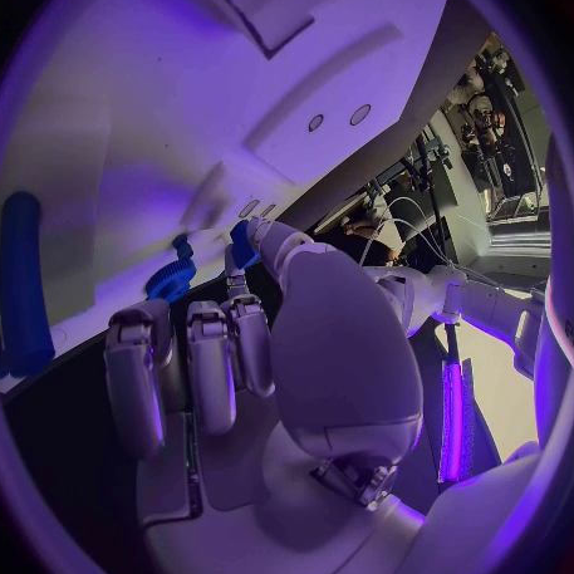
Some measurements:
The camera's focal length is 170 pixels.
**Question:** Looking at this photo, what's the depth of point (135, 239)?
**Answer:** 8.3 centimeters

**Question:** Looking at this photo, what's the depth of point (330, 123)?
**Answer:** 10.1 centimeters

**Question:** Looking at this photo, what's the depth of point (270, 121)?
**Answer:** 7.9 centimeters

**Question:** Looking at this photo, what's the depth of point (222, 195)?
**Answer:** 10.9 centimeters

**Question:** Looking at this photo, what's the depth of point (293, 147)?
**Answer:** 10.7 centimeters

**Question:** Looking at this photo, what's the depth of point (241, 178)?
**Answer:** 10.9 centimeters

